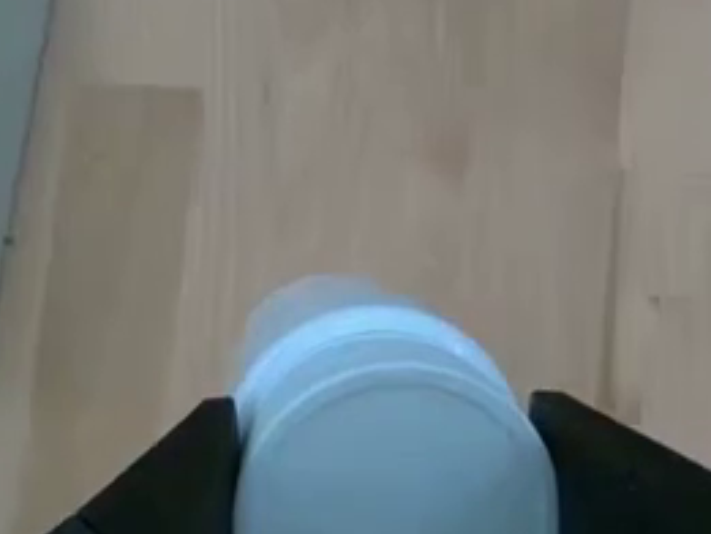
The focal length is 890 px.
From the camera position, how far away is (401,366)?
0.09m

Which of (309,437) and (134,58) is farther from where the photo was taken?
(134,58)

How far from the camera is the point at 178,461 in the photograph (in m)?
0.08

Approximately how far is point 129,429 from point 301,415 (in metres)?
0.22

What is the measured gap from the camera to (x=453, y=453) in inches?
3.61

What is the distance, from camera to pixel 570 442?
92 mm

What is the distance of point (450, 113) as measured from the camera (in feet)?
0.97

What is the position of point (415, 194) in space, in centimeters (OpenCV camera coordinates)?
(1.9, -2.4, 29.3)

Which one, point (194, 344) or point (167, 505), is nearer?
point (167, 505)

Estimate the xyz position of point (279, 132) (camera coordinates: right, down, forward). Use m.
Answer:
(-0.026, -0.046, 0.301)

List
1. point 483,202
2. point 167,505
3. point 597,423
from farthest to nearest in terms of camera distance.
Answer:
point 483,202 > point 597,423 > point 167,505

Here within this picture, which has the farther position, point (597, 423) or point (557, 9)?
point (557, 9)

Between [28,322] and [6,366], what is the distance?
1.7 cm

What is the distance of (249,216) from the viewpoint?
29.8cm

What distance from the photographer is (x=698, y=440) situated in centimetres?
27.5

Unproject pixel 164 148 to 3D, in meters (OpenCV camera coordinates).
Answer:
(-0.067, -0.041, 0.305)

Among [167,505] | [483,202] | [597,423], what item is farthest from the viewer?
[483,202]

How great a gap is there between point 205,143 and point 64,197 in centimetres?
5.5

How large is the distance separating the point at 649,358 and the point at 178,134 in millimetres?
172

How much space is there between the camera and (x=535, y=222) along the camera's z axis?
0.943 ft

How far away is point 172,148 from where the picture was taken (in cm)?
30.4

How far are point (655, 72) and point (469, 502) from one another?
0.756ft
